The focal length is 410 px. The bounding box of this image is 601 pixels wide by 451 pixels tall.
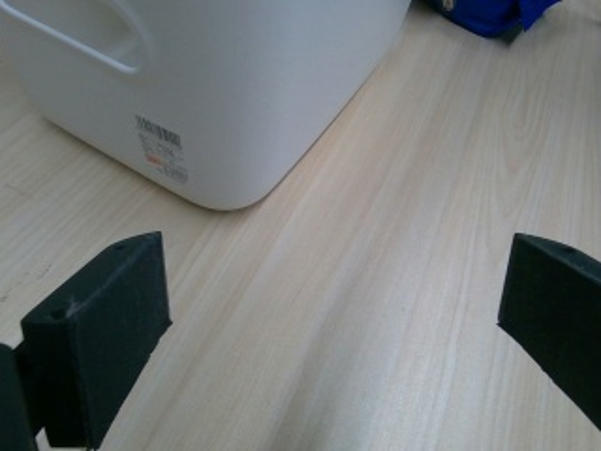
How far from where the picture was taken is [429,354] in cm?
20.2

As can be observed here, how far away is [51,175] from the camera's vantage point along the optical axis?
23.2 centimetres

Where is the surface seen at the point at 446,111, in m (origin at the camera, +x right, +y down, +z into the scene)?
(0.112, -0.087, 0.313)

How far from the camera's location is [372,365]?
0.195 m

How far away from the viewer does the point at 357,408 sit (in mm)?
183

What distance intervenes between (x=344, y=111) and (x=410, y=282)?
13.8cm

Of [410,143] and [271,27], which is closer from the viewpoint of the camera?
[271,27]

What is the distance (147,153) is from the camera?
20.5cm

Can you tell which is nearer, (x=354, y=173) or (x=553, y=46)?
(x=354, y=173)

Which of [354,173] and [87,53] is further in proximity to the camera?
[354,173]

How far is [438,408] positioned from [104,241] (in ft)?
0.609

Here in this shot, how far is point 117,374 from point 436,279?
0.616 feet

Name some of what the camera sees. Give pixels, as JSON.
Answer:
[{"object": "pack", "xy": [493, 10]}]

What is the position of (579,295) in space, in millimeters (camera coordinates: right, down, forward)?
(52, 13, 76)

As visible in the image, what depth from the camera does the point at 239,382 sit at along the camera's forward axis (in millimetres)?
183

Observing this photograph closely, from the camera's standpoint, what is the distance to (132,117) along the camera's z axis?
18.7cm

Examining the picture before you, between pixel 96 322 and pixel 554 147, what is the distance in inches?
13.26

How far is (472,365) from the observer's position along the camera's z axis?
0.661 ft
